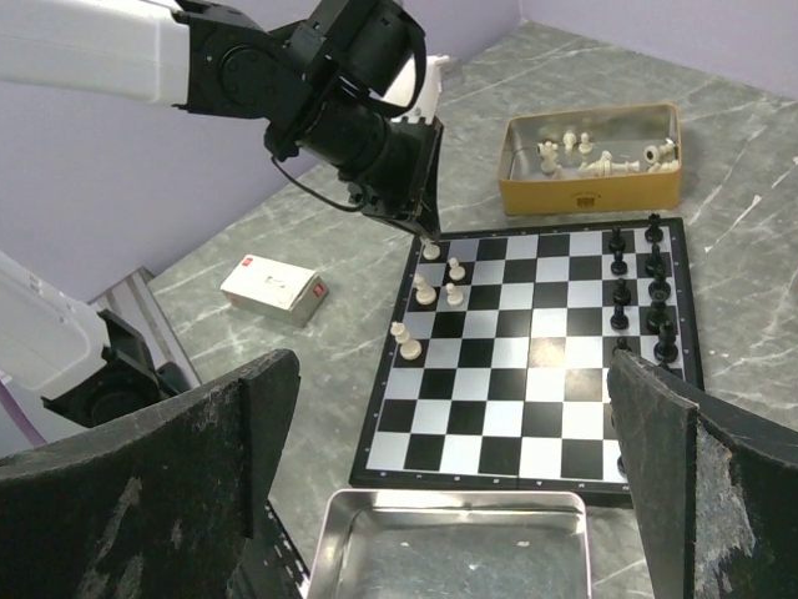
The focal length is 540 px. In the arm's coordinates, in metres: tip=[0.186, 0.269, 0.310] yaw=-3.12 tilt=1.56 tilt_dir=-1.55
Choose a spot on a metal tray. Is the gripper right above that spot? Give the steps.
Metal tray: pixel (413, 543)
Going straight down, the gripper lands at: (561, 592)
Gap right in the picture: about -0.111 m
Gap up in the picture: about 0.038 m
Picture right, in the arm's axes = (cos(yaw), sin(yaw)) = (cos(-3.12), sin(-3.12)) = (-1.000, -0.022)
Picture up, in the arm's axes = (-sin(yaw), cos(yaw)) = (0.022, -1.000)
Move = gap right * picture right + gap up * picture up = -0.111 * (-1.000, -0.022) + 0.038 * (0.022, -1.000) = (0.112, -0.036) m
Goal = tip + move = (0.186, 0.269) + (0.112, -0.036) = (0.298, 0.233) m
Distance to move = sqrt(0.112^2 + (-0.036)^2) = 0.118 m
Lined up (within 0.02 m)? 0.118 >= 0.02, so no
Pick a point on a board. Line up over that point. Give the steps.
Board: pixel (490, 414)
Going straight down, the gripper lands at: (561, 592)
Gap right in the picture: about -0.045 m
Gap up in the picture: about 0.132 m
Picture right, in the arm's axes = (cos(yaw), sin(yaw)) = (cos(-3.12), sin(-3.12)) = (-1.000, -0.022)
Picture up, in the arm's axes = (-sin(yaw), cos(yaw)) = (0.022, -1.000)
Move = gap right * picture right + gap up * picture up = -0.045 * (-1.000, -0.022) + 0.132 * (0.022, -1.000) = (0.048, -0.131) m
Goal = tip + move = (0.186, 0.269) + (0.048, -0.131) = (0.234, 0.138) m
Distance to move = sqrt(0.048^2 + (-0.131)^2) = 0.140 m
Lined up before the move (within 0.02 m)? 0.140 >= 0.02, so no
